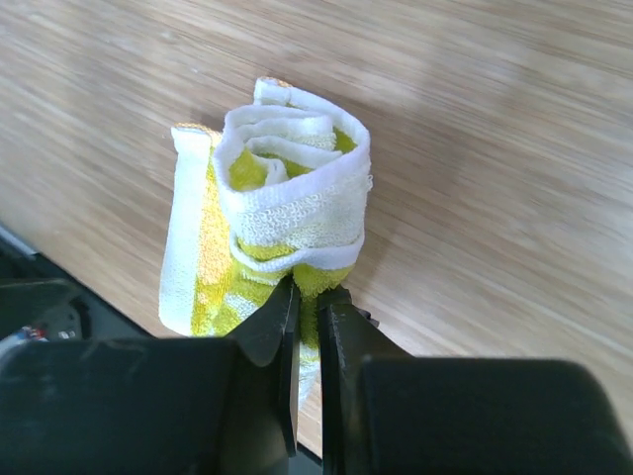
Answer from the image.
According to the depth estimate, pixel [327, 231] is 110 millimetres from the camera.
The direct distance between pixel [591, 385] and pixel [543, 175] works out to 108 millimetres.
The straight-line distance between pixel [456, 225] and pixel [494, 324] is 43 millimetres.
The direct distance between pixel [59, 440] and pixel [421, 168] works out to 132 millimetres.
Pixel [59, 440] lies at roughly 30 millimetres from the camera.
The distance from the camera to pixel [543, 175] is 123 millimetres.
